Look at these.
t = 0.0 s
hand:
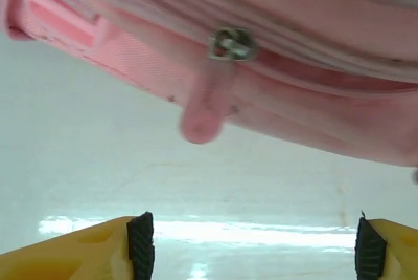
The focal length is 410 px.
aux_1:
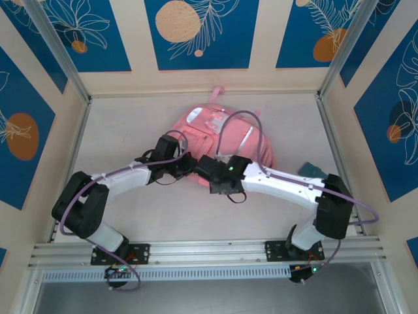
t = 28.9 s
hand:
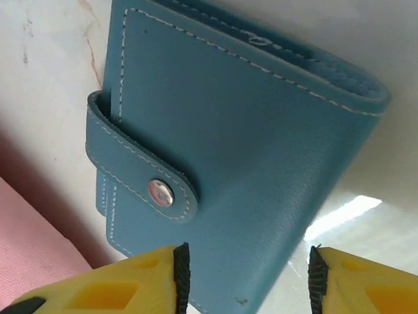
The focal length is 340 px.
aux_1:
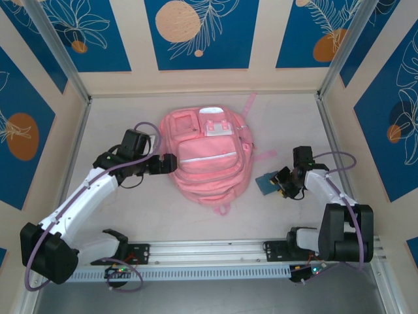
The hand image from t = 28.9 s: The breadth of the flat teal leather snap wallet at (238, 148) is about 7 cm.
